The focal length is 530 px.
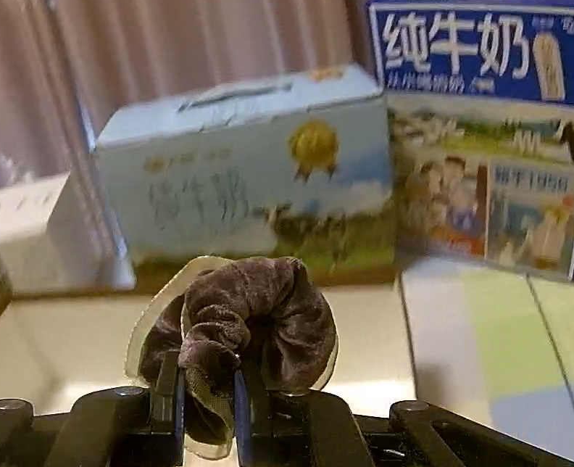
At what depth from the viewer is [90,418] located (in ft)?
0.259

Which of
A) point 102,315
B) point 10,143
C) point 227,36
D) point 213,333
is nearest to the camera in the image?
point 213,333

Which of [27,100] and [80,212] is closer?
[80,212]

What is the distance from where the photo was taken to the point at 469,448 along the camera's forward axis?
80 millimetres

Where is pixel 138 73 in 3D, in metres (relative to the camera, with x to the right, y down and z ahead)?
(-0.402, -0.444, 1.415)

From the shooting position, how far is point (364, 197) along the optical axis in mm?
529

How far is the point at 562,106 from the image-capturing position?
443 mm

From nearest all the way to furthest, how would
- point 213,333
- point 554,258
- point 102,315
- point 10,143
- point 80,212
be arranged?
point 213,333 < point 102,315 < point 554,258 < point 80,212 < point 10,143

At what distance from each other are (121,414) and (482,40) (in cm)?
47.4

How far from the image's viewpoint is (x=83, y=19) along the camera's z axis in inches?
51.69

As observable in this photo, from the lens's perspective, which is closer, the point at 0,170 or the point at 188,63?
the point at 188,63

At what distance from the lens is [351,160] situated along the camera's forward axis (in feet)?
1.666

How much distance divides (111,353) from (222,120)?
234 millimetres

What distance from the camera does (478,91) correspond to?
48.3 cm

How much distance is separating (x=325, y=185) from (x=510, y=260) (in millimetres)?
220

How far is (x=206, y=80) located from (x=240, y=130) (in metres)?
1.032

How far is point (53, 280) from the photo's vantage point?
0.541 meters

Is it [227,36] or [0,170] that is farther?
[0,170]

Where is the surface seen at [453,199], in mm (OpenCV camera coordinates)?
(177, -35, 558)

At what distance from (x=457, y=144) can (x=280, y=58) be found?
3.107 feet

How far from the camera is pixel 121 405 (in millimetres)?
84

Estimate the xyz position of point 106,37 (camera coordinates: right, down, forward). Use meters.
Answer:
(-0.480, -0.542, 1.364)

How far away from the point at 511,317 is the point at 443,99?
0.724ft
